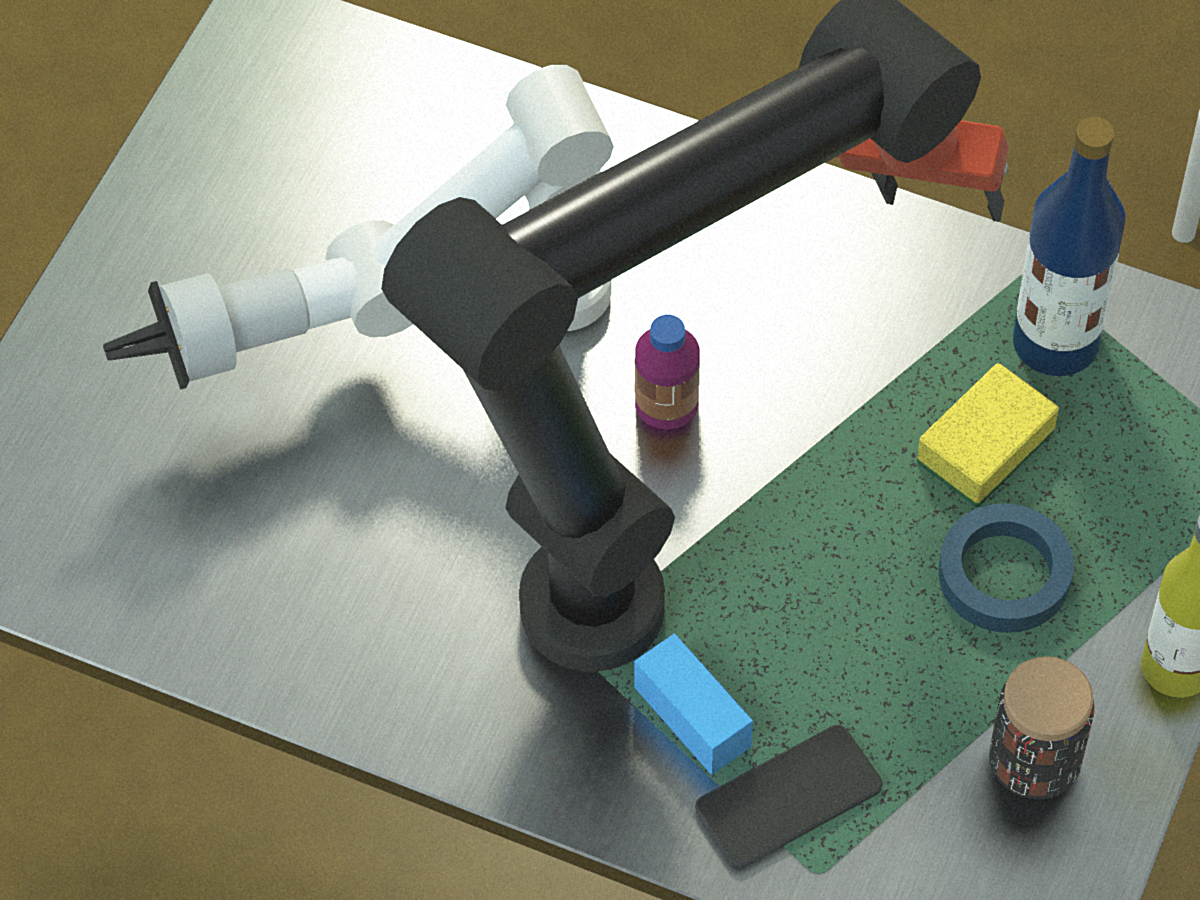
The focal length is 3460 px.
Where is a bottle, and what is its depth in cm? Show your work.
Pixel: (1071, 260)
Endpoints: (1029, 237), (1118, 255)
Size in the image = √((1118 - 1029)² + (255 - 237)²) = 91 px
Physical size ≈ 7.5 cm
Distance = focal length · physical size / size in the image = 3460 · 7.5 / 91 = 285.2 cm
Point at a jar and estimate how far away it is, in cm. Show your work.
Pixel: (1041, 728)
Endpoints: (995, 718), (1088, 736)
Size in the image = √((1088 - 995)² + (736 - 718)²) = 95 px
Physical size ≈ 7.4 cm
Distance = focal length · physical size / size in the image = 3460 · 7.4 / 95 = 269.5 cm
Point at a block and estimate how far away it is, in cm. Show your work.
Pixel: (693, 704)
Endpoints: (647, 652), (738, 754)
Size in the image = √((738 - 647)² + (754 - 652)²) = 137 px
Physical size ≈ 11.1 cm
Distance = focal length · physical size / size in the image = 3460 · 11.1 / 137 = 280.3 cm
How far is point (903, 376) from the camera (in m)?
3.004
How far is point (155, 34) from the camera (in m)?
4.350
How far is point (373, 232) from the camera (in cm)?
292.0
